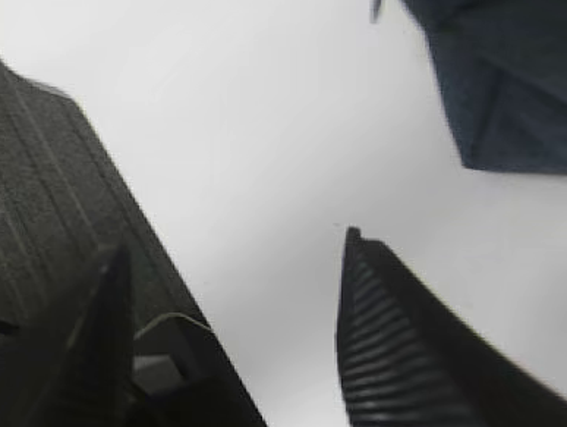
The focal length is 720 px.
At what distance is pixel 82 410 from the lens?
86mm

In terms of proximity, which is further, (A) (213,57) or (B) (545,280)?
(A) (213,57)

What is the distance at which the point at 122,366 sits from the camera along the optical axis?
0.361 feet

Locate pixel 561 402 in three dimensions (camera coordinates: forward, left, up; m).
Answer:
(0.079, -0.029, -0.019)

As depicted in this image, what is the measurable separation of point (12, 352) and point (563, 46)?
0.415 ft

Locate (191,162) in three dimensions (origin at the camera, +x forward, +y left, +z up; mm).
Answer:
(356, 46, 25)

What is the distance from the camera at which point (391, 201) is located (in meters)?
0.319

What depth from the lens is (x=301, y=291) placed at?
0.320 metres

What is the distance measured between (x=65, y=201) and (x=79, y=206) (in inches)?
1.42

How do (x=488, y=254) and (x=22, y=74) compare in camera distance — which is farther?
(x=22, y=74)

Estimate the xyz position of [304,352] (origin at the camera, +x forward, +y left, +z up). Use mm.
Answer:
(311, -8, -58)

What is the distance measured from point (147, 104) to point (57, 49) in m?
0.076

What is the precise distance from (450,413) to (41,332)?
0.048 metres

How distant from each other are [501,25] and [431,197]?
16.3 cm

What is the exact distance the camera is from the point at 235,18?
14.64 inches

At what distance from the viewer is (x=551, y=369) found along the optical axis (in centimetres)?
28.2

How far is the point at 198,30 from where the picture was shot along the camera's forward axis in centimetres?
37.7

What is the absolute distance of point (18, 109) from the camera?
1.507 meters

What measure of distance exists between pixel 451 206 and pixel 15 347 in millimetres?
248

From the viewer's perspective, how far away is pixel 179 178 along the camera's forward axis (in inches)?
13.97
